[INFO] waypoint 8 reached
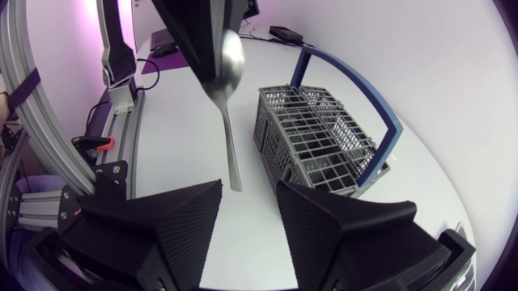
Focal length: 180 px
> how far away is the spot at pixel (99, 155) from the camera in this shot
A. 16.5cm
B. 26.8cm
B
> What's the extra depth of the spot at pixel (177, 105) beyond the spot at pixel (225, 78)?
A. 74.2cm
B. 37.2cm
B
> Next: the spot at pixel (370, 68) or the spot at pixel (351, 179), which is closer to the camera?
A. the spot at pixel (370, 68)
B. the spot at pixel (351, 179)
B
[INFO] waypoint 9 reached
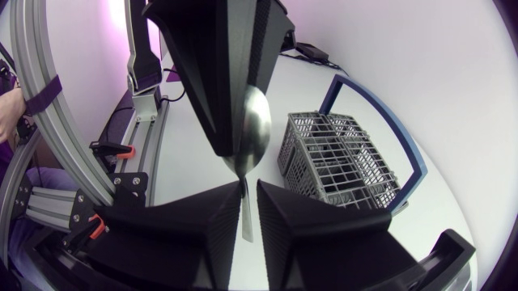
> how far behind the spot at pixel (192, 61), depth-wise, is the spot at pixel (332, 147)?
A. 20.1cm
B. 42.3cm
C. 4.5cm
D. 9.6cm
A
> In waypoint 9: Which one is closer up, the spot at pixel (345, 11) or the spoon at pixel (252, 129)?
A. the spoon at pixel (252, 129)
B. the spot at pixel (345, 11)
A
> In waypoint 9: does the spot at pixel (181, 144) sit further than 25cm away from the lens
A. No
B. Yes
B
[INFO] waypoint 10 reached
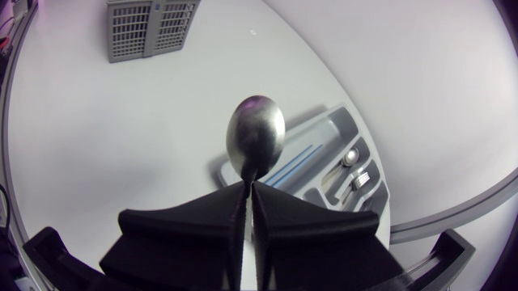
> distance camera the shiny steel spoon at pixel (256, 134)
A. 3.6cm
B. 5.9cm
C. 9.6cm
C
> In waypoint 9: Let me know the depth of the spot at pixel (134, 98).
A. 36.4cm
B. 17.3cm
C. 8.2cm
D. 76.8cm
A
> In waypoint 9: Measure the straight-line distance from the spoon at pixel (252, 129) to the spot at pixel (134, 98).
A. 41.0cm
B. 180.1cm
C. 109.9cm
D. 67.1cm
A
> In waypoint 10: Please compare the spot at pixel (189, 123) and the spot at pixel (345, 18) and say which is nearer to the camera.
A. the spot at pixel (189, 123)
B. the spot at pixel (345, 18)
A
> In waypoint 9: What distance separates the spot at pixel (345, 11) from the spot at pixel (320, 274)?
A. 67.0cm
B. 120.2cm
B
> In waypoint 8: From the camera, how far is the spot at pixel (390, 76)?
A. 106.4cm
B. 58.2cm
B
